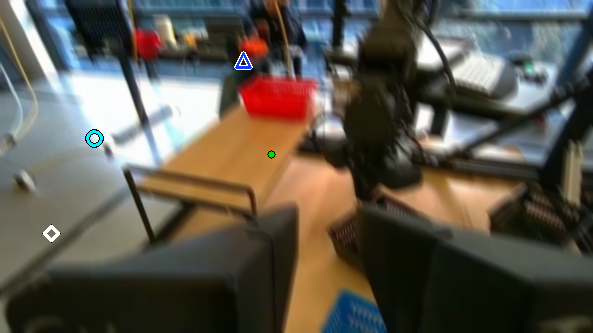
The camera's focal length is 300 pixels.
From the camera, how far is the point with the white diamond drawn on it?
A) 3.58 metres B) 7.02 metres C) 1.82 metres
C) 1.82 metres
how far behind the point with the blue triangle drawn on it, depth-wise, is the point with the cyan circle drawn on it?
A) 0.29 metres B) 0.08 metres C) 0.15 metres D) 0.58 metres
D) 0.58 metres
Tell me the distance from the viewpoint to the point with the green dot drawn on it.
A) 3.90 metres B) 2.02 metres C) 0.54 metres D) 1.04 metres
C) 0.54 metres
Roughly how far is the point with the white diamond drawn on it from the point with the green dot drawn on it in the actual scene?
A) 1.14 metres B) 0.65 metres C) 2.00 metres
C) 2.00 metres
